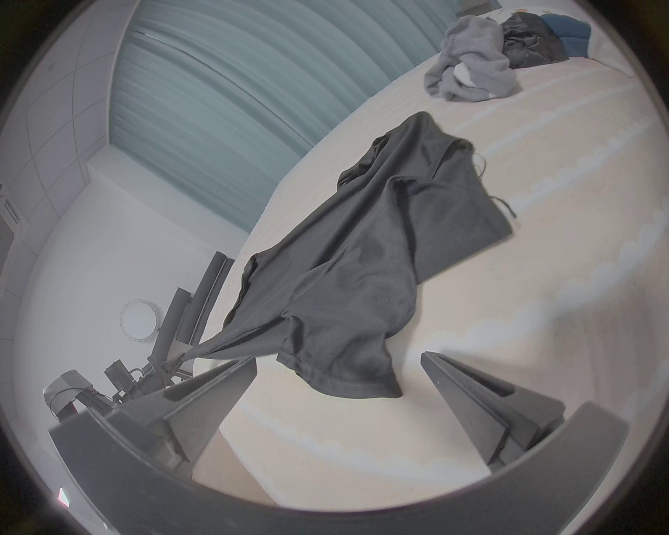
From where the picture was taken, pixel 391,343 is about 11.6 centimeters away.
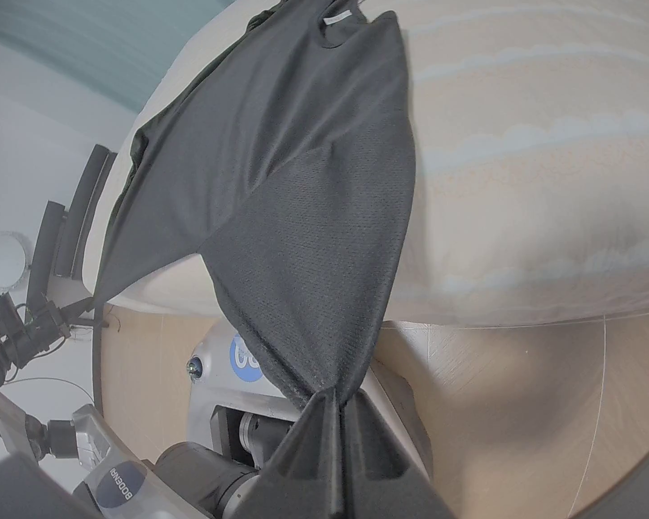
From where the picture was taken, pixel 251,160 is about 17.5 centimeters away.
